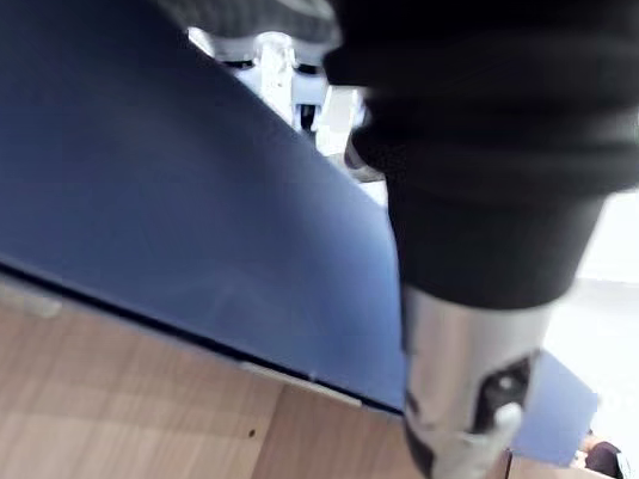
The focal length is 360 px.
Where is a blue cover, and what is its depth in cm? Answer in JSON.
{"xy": [91, 161], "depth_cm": 6.0}
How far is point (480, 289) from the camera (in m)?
0.062
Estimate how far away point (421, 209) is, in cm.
6.2
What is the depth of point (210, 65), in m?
0.068
